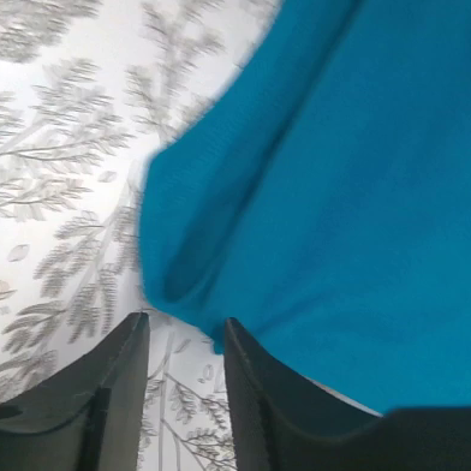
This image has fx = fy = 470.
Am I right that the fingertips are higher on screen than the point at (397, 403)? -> Yes.
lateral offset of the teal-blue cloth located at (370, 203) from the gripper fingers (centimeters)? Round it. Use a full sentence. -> The lateral offset of the teal-blue cloth located at (370, 203) from the gripper fingertips is 8cm right.
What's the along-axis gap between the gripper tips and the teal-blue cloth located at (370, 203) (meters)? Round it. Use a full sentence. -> In the pointing direction, the distance still to close between the jaws and the teal-blue cloth located at (370, 203) is 0.06m.
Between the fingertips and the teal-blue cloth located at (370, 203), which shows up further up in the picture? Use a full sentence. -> In the picture, the teal-blue cloth located at (370, 203) appears further up.
